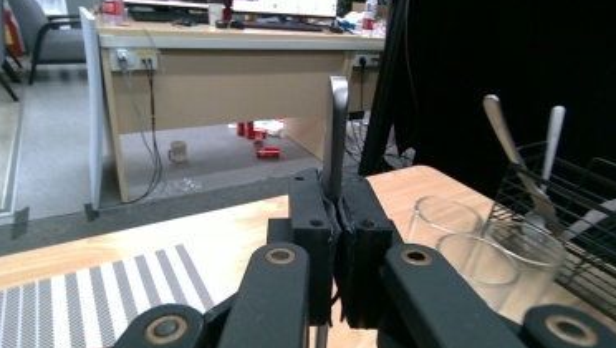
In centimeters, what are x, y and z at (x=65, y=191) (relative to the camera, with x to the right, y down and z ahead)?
(-113.2, 8.1, 162.1)

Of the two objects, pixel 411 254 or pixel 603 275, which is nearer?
pixel 411 254

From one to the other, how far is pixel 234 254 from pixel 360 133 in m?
2.133

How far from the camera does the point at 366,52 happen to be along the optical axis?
1.941 m

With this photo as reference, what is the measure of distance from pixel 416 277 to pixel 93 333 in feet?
1.109

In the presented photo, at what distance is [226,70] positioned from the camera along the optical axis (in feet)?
5.171

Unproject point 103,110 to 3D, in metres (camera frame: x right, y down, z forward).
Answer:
(-0.822, -0.256, 1.409)

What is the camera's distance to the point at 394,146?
1.882m

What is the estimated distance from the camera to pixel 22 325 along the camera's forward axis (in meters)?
0.301

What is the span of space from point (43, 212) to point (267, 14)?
1.466 metres

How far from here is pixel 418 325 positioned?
60 millimetres

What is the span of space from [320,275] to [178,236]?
390 millimetres

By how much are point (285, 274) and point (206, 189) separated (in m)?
1.780

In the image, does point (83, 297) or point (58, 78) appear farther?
point (58, 78)

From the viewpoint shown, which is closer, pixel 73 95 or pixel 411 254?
pixel 411 254

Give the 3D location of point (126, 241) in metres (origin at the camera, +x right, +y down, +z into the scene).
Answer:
(-0.215, 0.080, 0.415)

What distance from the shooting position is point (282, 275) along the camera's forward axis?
66 millimetres

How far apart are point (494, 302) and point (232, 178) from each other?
1722 millimetres

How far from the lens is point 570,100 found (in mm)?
1064

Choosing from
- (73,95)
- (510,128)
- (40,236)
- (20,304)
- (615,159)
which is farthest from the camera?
(73,95)

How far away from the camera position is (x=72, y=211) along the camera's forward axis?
1.495 metres

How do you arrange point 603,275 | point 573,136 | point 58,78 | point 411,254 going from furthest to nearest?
point 58,78
point 573,136
point 603,275
point 411,254

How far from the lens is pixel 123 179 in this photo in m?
1.558
